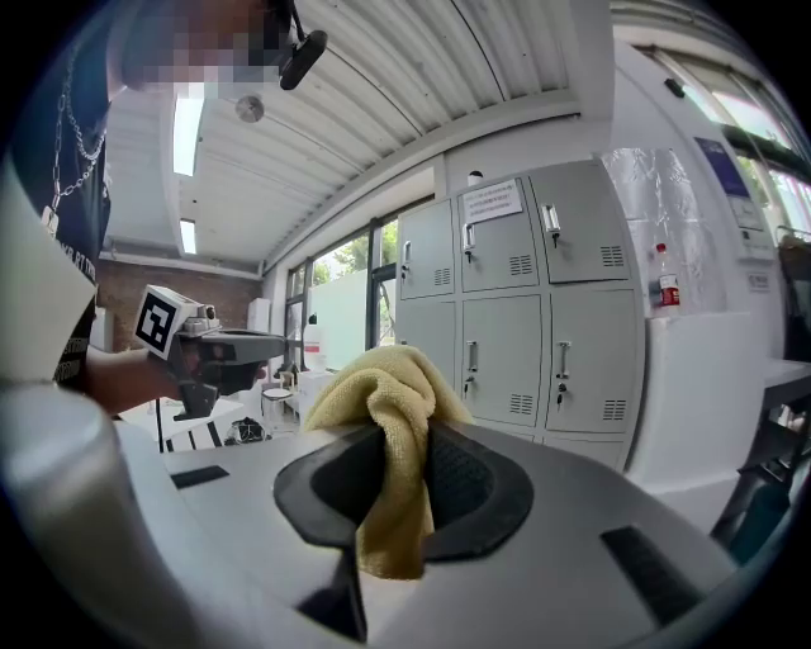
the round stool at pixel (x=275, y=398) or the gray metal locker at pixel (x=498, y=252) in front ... The gray metal locker.
